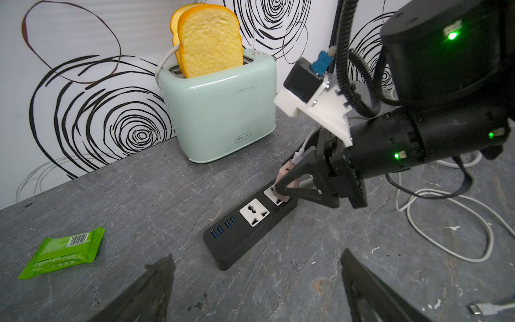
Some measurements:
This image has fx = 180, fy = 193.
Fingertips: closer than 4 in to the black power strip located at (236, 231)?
no
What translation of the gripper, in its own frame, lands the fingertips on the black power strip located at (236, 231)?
left 1.0 in; down 4.1 in; forward 4.7 in
